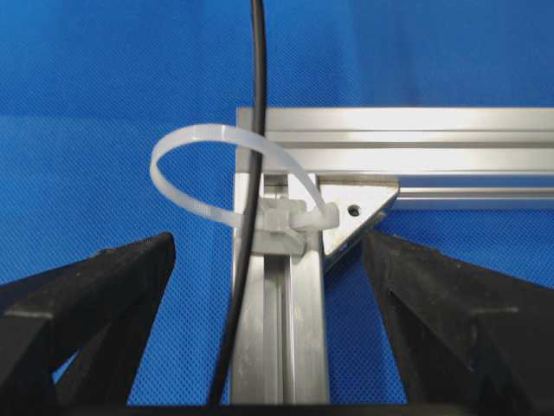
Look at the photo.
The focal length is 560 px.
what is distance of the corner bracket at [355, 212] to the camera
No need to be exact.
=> Approx. 195 mm
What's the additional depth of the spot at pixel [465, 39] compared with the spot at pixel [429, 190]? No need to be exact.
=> Approx. 57 mm
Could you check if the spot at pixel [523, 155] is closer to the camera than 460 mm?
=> Yep
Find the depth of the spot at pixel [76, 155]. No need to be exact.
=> Approx. 227 mm
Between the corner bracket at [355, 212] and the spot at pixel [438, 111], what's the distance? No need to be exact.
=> Approx. 49 mm
